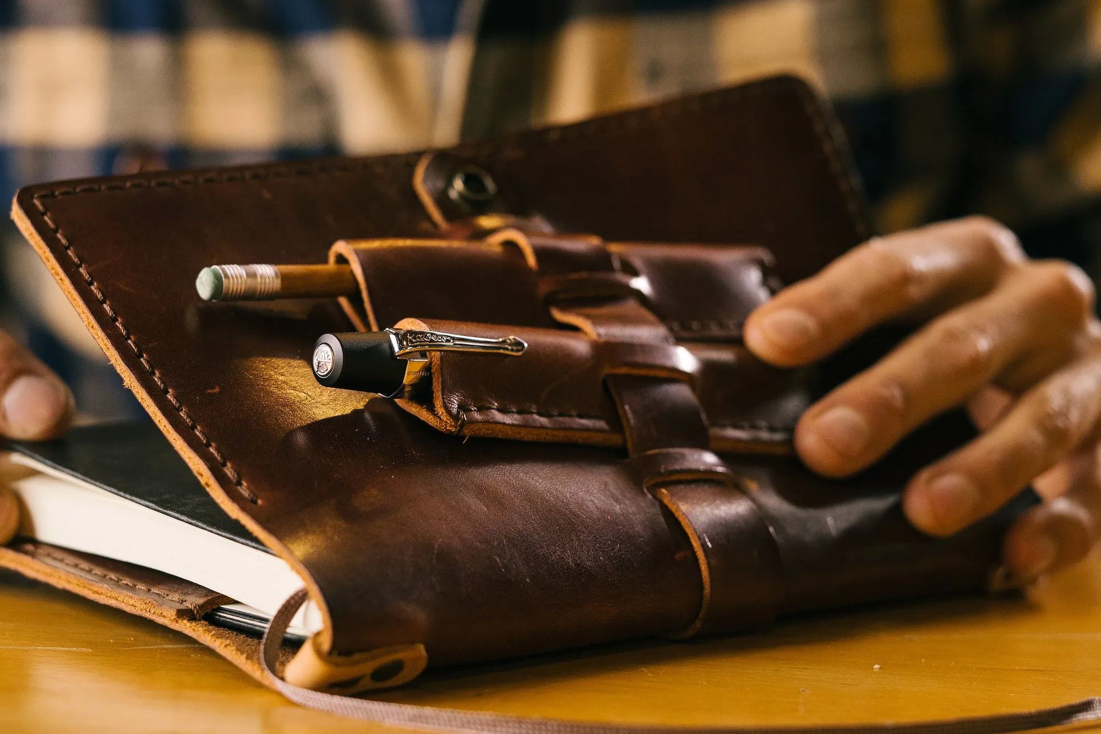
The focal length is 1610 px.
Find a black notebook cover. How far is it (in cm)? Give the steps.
Pixel: (136, 472)
Edges: (9, 441), (268, 551)
Apparent span = √((268 - 9)² + (551 - 441)²) = 281 px
Physical span ≈ 7.1 cm
Distance = focal length × physical span / apparent span = 1610 × 7.1 / 281 = 40.7 cm
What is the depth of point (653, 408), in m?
0.392
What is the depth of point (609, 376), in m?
0.392
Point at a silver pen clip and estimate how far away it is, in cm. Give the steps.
Pixel: (450, 343)
Edges: (390, 341), (526, 346)
Apparent span = √((526 - 390)² + (346 - 341)²) = 136 px
Physical span ≈ 3.0 cm
Distance = focal length × physical span / apparent span = 1610 × 3.0 / 136 = 35.5 cm
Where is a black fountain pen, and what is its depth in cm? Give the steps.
Pixel: (393, 355)
Edges: (309, 364), (525, 342)
Apparent span = √((525 - 309)² + (364 - 342)²) = 217 px
Physical span ≈ 4.8 cm
Distance = focal length × physical span / apparent span = 1610 × 4.8 / 217 = 35.6 cm
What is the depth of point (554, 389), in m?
0.379
